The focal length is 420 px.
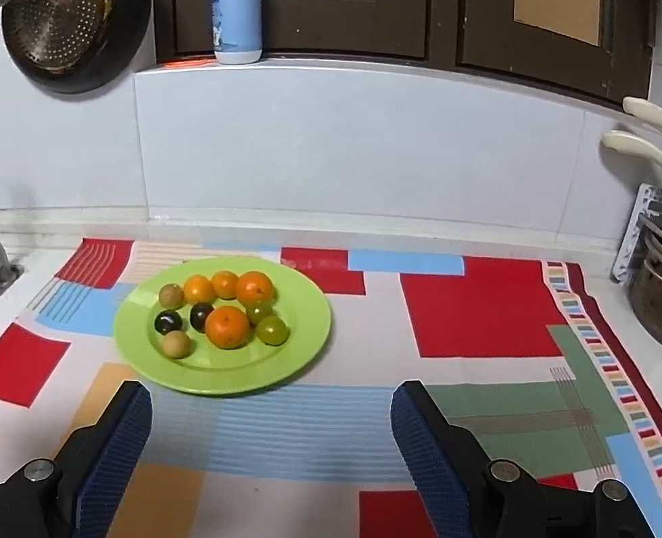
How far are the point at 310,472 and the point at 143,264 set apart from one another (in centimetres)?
34.9

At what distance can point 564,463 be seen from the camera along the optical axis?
0.286 metres

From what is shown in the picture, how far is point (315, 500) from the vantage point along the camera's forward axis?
25.8 centimetres

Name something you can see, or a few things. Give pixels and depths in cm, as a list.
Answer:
- patchwork mat [481, 315]: 46.1 cm
- fruits [228, 327]: 36.4 cm
- green plate [305, 343]: 37.8 cm

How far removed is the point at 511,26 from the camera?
1.505ft

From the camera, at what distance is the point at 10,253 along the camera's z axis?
0.505 meters

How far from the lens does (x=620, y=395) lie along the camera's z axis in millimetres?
354

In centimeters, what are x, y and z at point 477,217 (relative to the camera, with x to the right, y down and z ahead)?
(20.0, -6.9, 53.6)

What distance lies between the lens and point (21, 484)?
0.057 m

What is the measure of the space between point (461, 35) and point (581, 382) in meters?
0.442

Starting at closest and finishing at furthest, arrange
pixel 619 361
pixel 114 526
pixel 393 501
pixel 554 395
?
pixel 114 526
pixel 393 501
pixel 554 395
pixel 619 361

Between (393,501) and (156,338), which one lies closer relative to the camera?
(393,501)

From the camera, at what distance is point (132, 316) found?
38.7 cm

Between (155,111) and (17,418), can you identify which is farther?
(155,111)

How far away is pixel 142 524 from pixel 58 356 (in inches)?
8.25

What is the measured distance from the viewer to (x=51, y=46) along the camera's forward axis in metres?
0.357

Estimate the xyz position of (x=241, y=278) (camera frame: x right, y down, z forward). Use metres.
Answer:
(-0.092, 0.010, 0.426)

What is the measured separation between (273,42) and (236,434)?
0.457 metres
